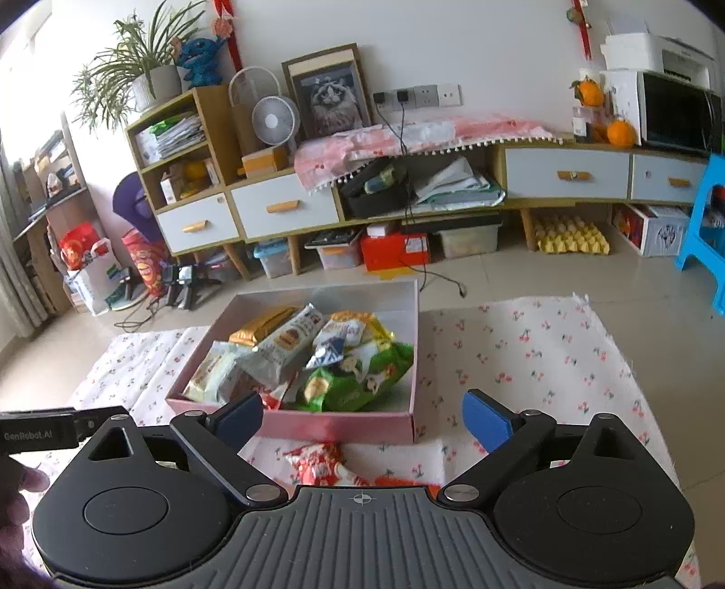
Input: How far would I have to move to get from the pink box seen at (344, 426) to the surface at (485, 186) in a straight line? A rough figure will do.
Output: Roughly 935 millimetres.
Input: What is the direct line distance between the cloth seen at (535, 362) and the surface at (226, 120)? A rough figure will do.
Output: About 1263 millimetres apart.
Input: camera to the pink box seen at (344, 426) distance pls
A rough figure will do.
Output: About 268 millimetres.
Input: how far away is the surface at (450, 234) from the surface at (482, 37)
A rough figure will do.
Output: Somewhere around 777 millimetres.
